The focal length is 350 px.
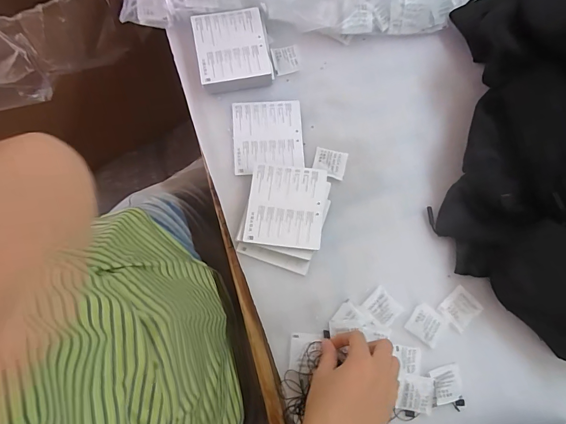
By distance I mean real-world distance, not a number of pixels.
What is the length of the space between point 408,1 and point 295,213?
0.331 m

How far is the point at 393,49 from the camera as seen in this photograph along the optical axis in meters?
0.493

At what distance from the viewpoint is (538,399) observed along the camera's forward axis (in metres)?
0.397

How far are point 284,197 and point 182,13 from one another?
0.937 feet

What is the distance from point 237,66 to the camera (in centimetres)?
46.3

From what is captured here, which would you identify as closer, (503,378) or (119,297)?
(119,297)

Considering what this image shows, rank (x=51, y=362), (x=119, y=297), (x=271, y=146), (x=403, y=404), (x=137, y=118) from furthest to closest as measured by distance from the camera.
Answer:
(x=137, y=118) → (x=271, y=146) → (x=403, y=404) → (x=119, y=297) → (x=51, y=362)

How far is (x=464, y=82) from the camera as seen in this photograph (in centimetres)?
48.6

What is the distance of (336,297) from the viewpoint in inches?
16.45

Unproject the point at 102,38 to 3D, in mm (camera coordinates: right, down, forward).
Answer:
(-393, -381, 801)

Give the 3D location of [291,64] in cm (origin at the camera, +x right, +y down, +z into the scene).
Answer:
(1.3, -20.4, 48.9)

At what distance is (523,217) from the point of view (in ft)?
1.270

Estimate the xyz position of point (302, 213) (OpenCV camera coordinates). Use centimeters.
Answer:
(2.3, 0.1, 42.1)

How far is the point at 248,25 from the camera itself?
1.545 ft

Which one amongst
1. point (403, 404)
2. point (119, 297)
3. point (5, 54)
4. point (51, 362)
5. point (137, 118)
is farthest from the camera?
point (137, 118)

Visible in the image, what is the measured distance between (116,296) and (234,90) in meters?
0.299

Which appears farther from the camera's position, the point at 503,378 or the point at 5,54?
the point at 5,54

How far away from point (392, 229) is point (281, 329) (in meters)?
0.184

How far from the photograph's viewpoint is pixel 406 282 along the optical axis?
0.422 metres

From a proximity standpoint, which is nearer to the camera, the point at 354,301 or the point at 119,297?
the point at 119,297

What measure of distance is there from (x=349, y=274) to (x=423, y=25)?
0.365 m

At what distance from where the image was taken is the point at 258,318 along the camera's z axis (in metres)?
0.422
